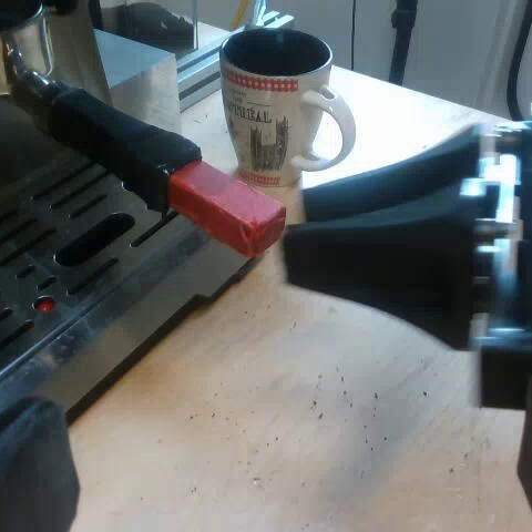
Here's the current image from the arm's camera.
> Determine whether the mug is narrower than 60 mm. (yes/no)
no
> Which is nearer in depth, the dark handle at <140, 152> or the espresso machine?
the dark handle
